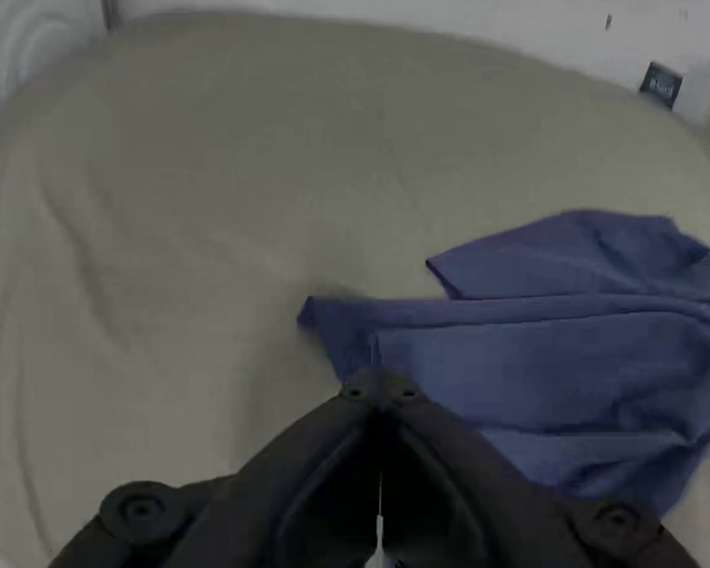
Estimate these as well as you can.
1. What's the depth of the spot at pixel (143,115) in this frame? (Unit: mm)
338 mm.
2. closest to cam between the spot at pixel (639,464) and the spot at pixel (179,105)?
The spot at pixel (639,464).
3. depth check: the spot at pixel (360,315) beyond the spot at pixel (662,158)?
No.
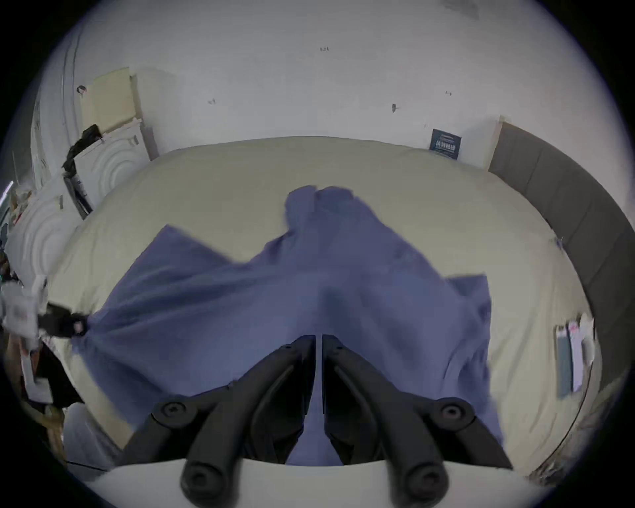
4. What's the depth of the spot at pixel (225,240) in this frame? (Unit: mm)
273 mm.
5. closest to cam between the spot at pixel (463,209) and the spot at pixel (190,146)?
The spot at pixel (463,209).
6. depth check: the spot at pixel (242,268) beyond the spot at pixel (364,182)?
No.
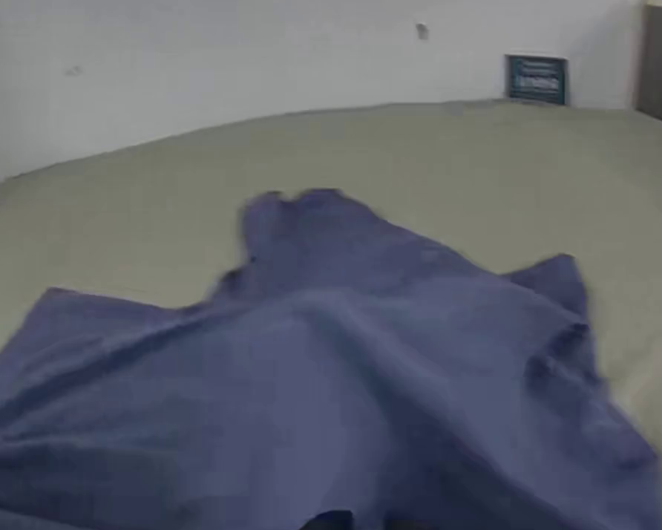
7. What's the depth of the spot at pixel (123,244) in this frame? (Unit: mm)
519 mm.
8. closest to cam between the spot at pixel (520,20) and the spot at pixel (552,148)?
The spot at pixel (552,148).
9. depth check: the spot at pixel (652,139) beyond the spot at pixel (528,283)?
Yes.
